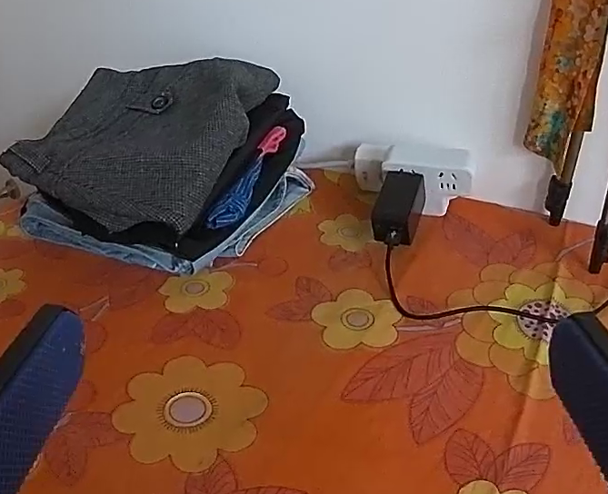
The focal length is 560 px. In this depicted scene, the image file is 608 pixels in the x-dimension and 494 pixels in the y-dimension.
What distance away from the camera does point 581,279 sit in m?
0.484

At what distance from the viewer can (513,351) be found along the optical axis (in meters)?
0.413

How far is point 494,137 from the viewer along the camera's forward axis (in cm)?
56.7

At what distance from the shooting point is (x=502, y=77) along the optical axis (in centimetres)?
52.9

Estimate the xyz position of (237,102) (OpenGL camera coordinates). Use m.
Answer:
(-0.063, 0.135, -0.510)

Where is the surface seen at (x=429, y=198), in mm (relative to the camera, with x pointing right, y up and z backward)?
(131, 49, -574)

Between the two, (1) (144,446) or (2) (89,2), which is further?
(2) (89,2)

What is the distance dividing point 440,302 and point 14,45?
2.838ft

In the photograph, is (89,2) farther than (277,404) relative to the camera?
Yes

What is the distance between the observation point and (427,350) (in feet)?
1.384

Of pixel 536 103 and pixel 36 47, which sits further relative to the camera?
pixel 36 47

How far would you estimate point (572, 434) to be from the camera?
34.1 centimetres

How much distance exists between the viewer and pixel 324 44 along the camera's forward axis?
60.0cm

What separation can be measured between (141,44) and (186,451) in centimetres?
58.7

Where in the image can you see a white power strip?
(423, 167)

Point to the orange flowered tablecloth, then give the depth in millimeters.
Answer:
[401,489], 318 millimeters

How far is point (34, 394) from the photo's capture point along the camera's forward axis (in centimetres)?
9.0

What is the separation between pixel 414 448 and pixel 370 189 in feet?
1.154

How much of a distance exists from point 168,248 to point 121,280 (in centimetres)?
6.0
